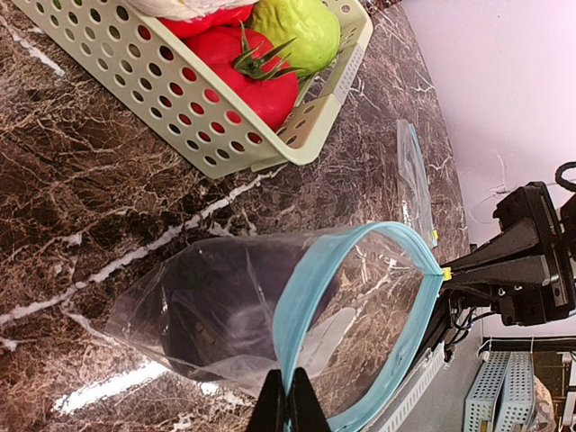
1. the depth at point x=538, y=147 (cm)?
About 53.8 cm.
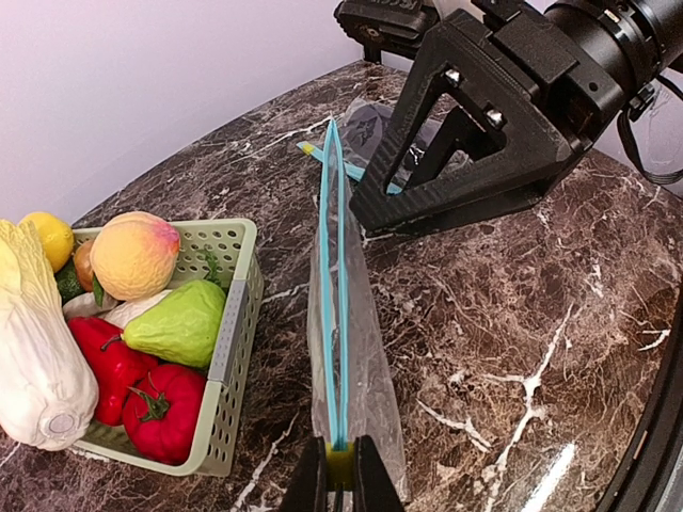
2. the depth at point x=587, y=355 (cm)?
About 26.9 cm.
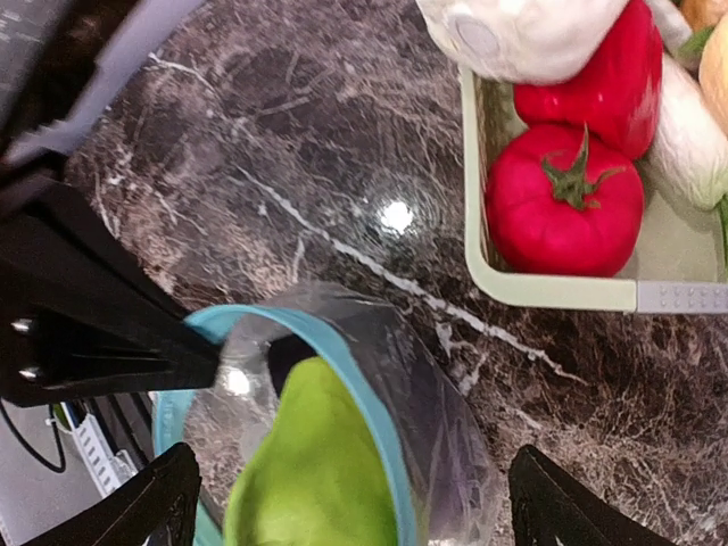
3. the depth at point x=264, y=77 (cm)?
About 30.0 cm.
